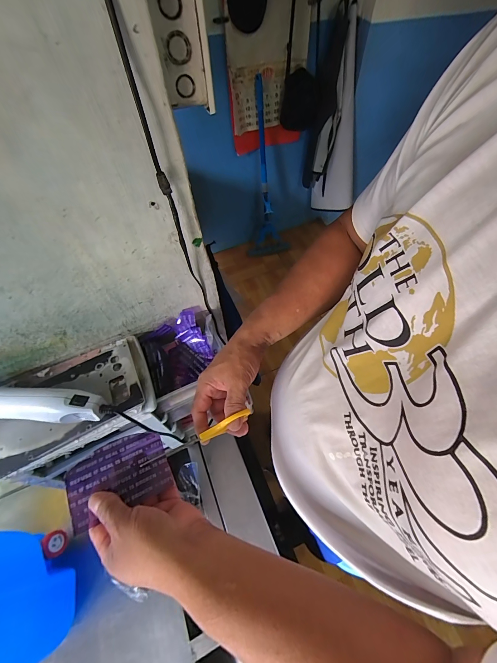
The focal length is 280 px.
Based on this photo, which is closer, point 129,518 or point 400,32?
point 129,518

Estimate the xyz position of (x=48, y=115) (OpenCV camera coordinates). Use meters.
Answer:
(-0.175, -0.192, 0.247)

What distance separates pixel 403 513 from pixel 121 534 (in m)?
0.238

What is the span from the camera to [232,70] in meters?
1.025

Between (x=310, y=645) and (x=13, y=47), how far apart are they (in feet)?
1.611

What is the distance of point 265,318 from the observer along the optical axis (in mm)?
372

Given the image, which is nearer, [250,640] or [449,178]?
[449,178]

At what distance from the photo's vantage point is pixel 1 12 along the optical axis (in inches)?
7.71

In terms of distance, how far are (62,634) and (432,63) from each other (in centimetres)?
215.6

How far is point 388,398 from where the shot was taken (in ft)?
0.714

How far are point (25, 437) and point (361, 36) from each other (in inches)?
65.14

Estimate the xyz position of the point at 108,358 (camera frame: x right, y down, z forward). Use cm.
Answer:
(-23.3, 4.1, 49.8)

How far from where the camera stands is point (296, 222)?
5.509ft

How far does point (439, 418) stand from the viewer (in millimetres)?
163

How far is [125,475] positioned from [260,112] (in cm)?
141.8

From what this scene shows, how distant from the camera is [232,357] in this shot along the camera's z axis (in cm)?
35.9

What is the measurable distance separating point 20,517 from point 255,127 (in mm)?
1501

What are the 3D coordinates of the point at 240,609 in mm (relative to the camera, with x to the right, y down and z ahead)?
(-4, 210, 234)

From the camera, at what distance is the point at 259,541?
1.838 ft

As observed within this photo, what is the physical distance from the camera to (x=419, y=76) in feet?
3.887

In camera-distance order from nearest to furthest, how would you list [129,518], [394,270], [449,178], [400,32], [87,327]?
1. [449,178]
2. [394,270]
3. [129,518]
4. [87,327]
5. [400,32]

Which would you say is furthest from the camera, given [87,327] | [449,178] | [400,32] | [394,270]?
[400,32]

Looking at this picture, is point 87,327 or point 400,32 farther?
point 400,32
